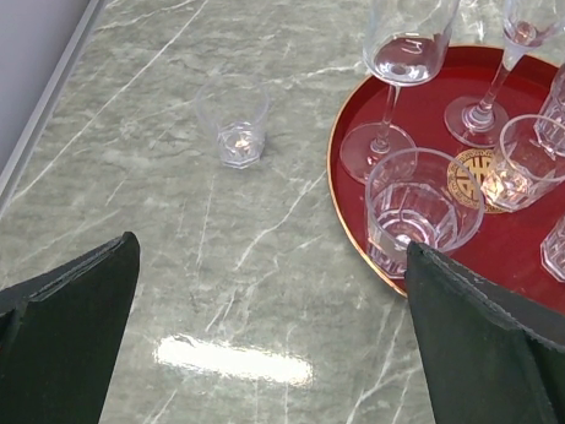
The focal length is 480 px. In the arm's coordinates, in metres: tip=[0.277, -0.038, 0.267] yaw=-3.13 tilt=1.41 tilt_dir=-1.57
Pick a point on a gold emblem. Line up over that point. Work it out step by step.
Gold emblem: at (478, 159)
Spot straight below the gripper: (275, 382)
Gap right in the image ≈ 0.190 m
Gap up in the image ≈ 0.201 m
Image right, in the arm's axes = (cos(yaw), sin(yaw)) = (cos(-3.13), sin(-3.13)) = (-1.000, -0.012)
Image up, in the arm's axes = (-sin(yaw), cos(yaw)) = (0.012, -1.000)
Move = gap right * image right + gap up * image up = 0.190 * (-1.000, -0.012) + 0.201 * (0.012, -1.000) = (-0.188, -0.203) m
Goal = tip + move = (0.277, -0.038) + (-0.188, -0.203) = (0.089, -0.241) m
Distance to move = sqrt((-0.188)^2 + (-0.203)^2) = 0.277 m
Lined up before the move (within 0.02 m)? 0.277 >= 0.02, so no
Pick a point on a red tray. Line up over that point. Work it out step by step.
Red tray: at (503, 251)
Spot straight below the gripper: (275, 382)
Gap right in the image ≈ 0.195 m
Gap up in the image ≈ 0.107 m
Image right, in the arm's axes = (cos(yaw), sin(yaw)) = (cos(-3.13), sin(-3.13)) = (-1.000, -0.012)
Image up, in the arm's axes = (-sin(yaw), cos(yaw)) = (0.012, -1.000)
Move = gap right * image right + gap up * image up = 0.195 * (-1.000, -0.012) + 0.107 * (0.012, -1.000) = (-0.194, -0.109) m
Goal = tip + move = (0.277, -0.038) + (-0.194, -0.109) = (0.083, -0.147) m
Distance to move = sqrt((-0.194)^2 + (-0.109)^2) = 0.223 m
Lined up before the move (within 0.02 m)? 0.223 >= 0.02, so no
